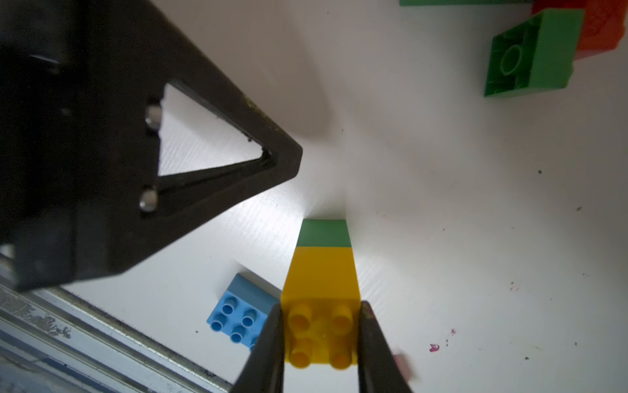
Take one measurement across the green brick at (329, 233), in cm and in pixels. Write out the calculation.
Real span ≈ 3.1 cm
Edges: (299, 233), (348, 233)
Span in the image = 348 - 299 = 49 px
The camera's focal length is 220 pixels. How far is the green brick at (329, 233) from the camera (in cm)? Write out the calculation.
Depth = focal length × real span / span in the image = 220 × 3.1 / 49 = 13.9 cm
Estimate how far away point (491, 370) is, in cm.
19.1
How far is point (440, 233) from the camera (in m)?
0.160
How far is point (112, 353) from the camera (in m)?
0.182
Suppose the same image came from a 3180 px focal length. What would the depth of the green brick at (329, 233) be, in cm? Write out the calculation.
Depth = focal length × real span / span in the image = 3180 × 3.1 / 49 = 201.2 cm
